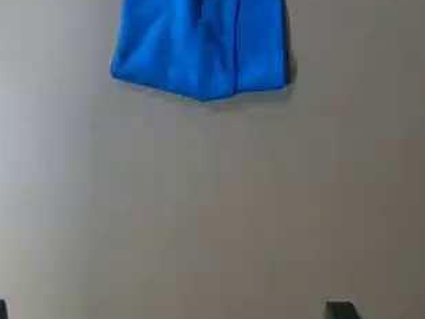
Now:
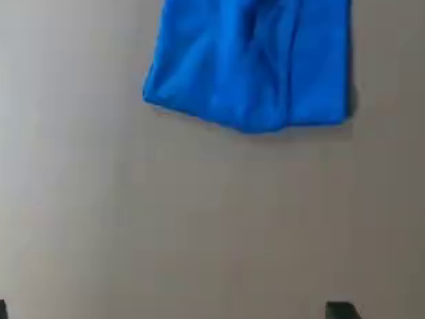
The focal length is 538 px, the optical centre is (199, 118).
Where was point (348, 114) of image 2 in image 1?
[287, 81]
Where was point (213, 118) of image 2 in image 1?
[172, 89]
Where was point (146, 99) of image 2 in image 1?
[113, 75]
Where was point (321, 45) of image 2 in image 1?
[261, 21]
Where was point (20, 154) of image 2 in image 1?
[5, 130]
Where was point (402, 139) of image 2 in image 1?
[337, 102]
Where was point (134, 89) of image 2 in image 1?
[103, 67]
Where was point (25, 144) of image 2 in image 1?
[10, 121]
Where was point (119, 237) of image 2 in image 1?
[96, 201]
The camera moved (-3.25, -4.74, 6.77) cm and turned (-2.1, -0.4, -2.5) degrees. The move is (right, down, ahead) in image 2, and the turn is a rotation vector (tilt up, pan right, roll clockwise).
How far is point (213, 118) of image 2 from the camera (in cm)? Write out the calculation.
In image 1: (172, 89)
Lens distortion: small
Corrected for the turn = (172, 89) rotated by (2.1, 0.4, 2.5) degrees = (177, 68)
Disparity in y = 68 - 118 = -50 px
Pixels from centre = 68 - 118 = -50 px
Depth = (focal length × move down - pixels from centre × move ahead) / disparity = (538 × (-4.74) - (-50) × 6.77) / (-50) = (-2550.12 - (-338.5)) / (-50) = -2211.62 / (-50) = 44.2 cm
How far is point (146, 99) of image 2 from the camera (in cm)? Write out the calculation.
In image 1: (113, 75)
Lens distortion: small
Corrected for the turn = (113, 75) rotated by (2.1, 0.4, 2.5) degrees = (119, 52)
Disparity in y = 52 - 99 = -47 px
Pixels from centre = 52 - 118 = -66 px
Depth = (focal length × move down - pixels from centre × move ahead) / disparity = (538 × (-4.74) - (-66) × 6.77) / (-47) = (-2550.12 - (-446.82)) / (-47) = -2103.3 / (-47) = 44.8 cm
